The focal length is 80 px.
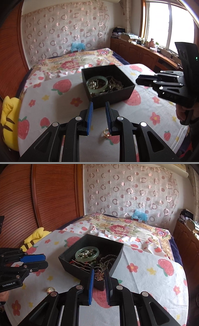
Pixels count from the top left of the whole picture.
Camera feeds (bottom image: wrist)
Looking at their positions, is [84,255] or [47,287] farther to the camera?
[84,255]

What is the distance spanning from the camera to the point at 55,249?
300 mm

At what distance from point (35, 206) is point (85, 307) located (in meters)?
0.95

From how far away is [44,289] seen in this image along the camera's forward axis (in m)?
0.16

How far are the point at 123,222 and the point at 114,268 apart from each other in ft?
3.78

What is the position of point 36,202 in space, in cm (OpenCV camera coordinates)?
(-64.9, -45.4, 58.9)

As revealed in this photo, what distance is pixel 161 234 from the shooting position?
3.131 ft

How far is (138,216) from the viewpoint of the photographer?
1711mm

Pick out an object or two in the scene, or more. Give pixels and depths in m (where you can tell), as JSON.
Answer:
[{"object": "gold ring", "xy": [50, 289]}, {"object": "brown flower pendant", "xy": [99, 276]}, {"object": "floral cover", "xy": [120, 228], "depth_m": 1.077}, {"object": "green bangle", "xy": [87, 255]}, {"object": "black jewelry box", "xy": [67, 258], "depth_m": 0.217}]

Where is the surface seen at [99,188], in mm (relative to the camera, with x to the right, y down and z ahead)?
(-7, -1423, 1752)

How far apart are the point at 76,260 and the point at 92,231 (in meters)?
0.72

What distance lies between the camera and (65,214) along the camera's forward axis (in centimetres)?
106.1

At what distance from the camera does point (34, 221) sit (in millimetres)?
683

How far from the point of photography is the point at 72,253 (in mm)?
232

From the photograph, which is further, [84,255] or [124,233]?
[124,233]

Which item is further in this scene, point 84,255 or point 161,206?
point 161,206

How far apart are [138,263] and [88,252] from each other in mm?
163

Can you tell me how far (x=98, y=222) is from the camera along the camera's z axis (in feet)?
3.93
